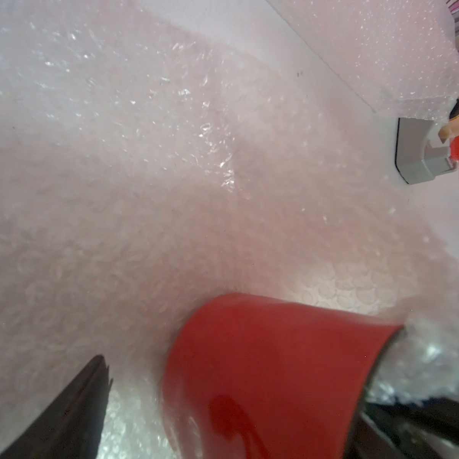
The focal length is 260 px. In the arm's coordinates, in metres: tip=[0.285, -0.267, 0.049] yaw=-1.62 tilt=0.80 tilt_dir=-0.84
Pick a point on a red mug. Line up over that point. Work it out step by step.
Red mug: pixel (265, 358)
Where the gripper would land: (155, 343)
Error right in the picture ~ 0.015 m
Error up in the picture ~ 0.007 m, ignoring height (the point only appears below the landing spot because of the viewpoint)
Picture right, in the arm's axes = (cos(yaw), sin(yaw)) = (cos(-1.62), sin(-1.62)) = (-0.049, -0.999)
Picture up, in the arm's axes = (-sin(yaw), cos(yaw)) = (0.999, -0.049)
Move = error right * picture right + error up * picture up = 0.015 * (-0.049, -0.999) + 0.007 * (0.999, -0.049) = (0.006, -0.015) m
New position = tip + move = (0.285, -0.267) + (0.006, -0.015) = (0.291, -0.282) m
Length of the move = sqrt(0.006**2 + (-0.015)**2) = 0.016 m
Lined up already (within 0.02 m)? 0.016 < 0.02, so yes
